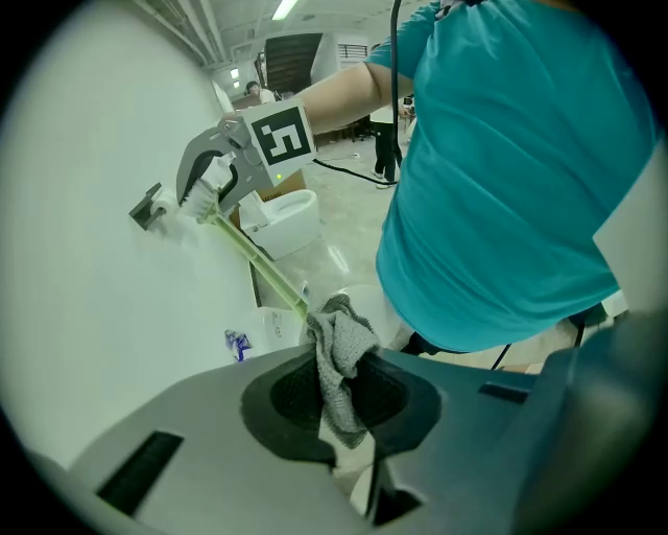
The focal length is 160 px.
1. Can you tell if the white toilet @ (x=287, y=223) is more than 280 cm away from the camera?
Nope
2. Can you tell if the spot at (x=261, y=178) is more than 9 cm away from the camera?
Yep
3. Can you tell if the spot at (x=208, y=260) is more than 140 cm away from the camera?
Nope
